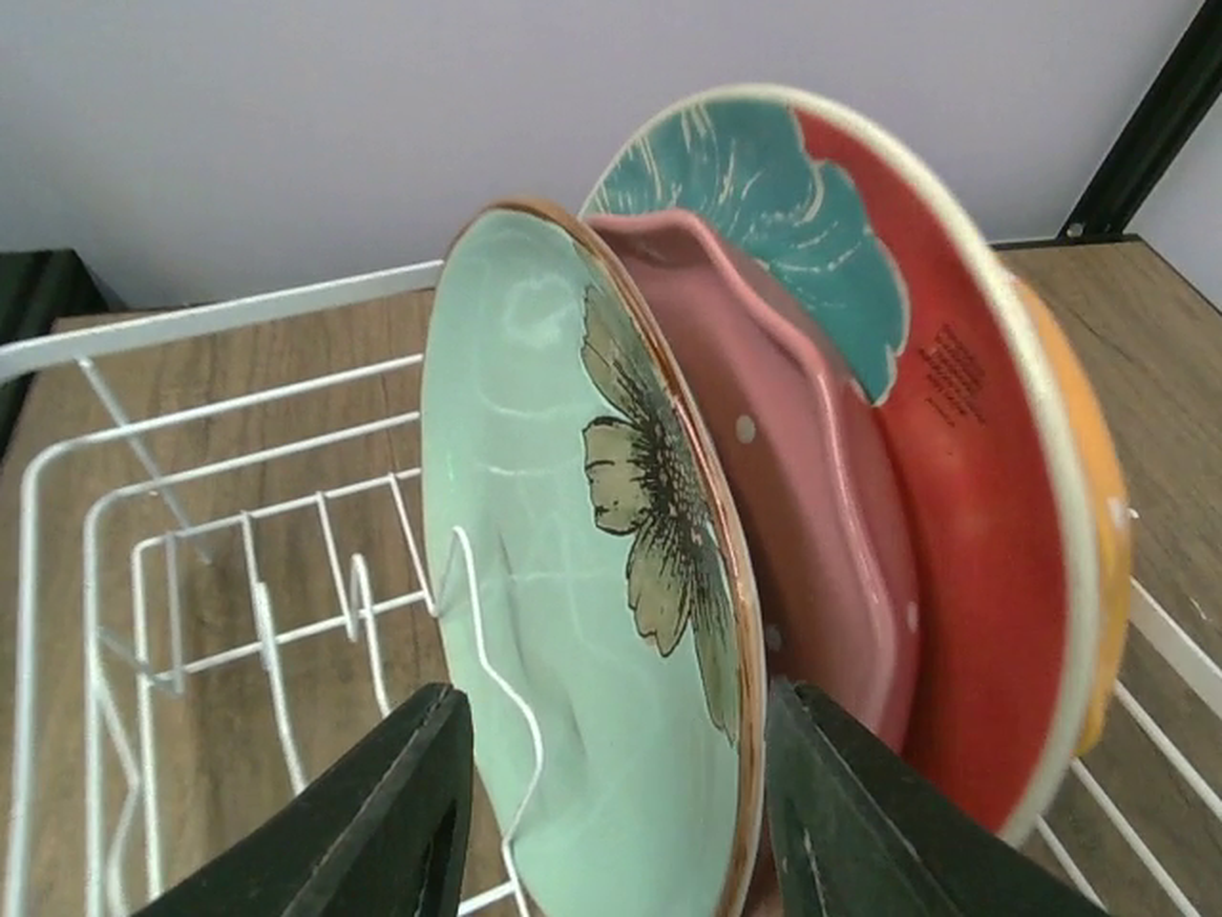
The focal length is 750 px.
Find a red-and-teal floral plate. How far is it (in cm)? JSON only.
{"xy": [955, 383], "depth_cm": 14.1}
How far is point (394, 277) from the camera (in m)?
0.265
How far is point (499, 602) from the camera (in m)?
0.247
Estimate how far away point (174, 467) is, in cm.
34.9
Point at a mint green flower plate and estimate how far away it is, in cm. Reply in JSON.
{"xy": [592, 574], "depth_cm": 19.3}
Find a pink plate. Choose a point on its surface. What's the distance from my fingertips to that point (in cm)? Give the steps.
Where the fingertips would meet: pixel (619, 727), depth ≈ 9.5 cm
Pink plate: pixel (821, 497), depth ≈ 13.8 cm
Ahead = object depth - fingertip depth = 13.8 - 9.5 = 4.3 cm
Right of the fingertips ≈ 3.8 cm
Down from the fingertips ≈ -2.7 cm
Total distance = sqrt(ahead^2 + right^2 + down^2) = sqrt(4.3^2 + 3.8^2 + (-2.7)^2) = 6.3 cm
